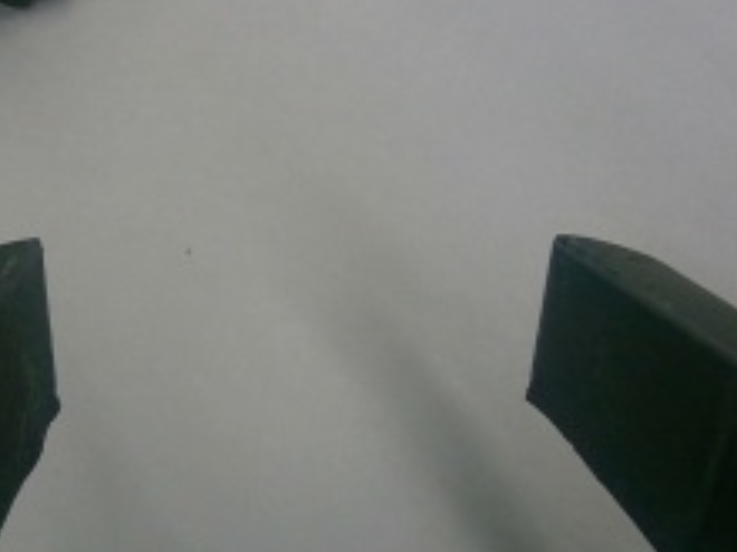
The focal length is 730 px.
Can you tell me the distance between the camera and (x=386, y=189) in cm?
17.4

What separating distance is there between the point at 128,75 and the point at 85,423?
101 mm

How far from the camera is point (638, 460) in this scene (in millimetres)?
92

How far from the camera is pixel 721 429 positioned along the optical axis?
7.9 cm

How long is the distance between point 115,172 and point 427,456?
11.0 cm

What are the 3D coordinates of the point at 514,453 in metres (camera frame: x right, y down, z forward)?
(0.027, 0.034, 0.146)

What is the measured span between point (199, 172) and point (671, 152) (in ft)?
0.353

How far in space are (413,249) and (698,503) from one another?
93 mm

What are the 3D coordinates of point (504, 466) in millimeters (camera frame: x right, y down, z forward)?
(25, 37, 145)

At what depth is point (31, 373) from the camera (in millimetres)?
89

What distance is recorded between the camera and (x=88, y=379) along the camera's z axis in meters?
0.165

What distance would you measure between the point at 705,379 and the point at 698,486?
0.011m

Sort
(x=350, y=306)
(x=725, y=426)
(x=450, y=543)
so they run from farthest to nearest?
(x=350, y=306)
(x=450, y=543)
(x=725, y=426)

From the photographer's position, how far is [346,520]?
0.144 metres

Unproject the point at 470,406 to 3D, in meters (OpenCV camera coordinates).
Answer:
(0.020, 0.026, 0.150)

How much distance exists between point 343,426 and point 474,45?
0.326ft

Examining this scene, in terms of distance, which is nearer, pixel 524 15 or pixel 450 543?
pixel 450 543

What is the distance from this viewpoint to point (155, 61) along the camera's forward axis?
0.663 ft

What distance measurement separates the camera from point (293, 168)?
0.180m

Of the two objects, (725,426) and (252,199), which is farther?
(252,199)

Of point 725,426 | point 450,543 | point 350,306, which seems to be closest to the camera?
point 725,426

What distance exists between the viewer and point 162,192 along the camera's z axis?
18.3 cm

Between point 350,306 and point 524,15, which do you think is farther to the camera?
point 524,15
